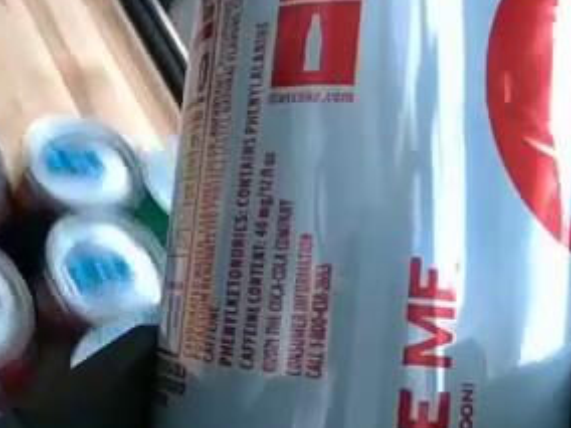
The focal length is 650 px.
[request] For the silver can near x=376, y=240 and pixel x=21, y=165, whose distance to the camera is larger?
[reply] That's pixel x=21, y=165.
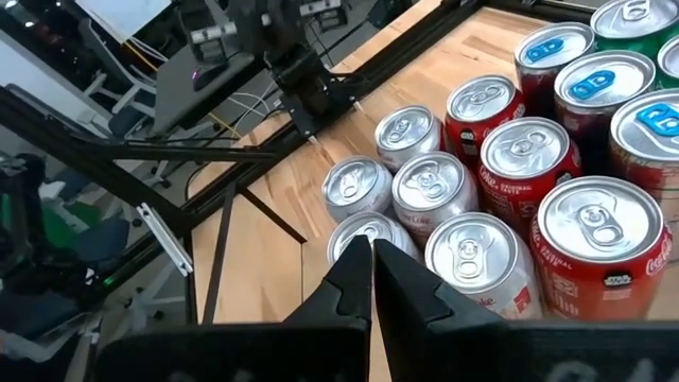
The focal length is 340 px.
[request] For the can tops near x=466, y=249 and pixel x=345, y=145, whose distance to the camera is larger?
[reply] That's pixel x=345, y=145.
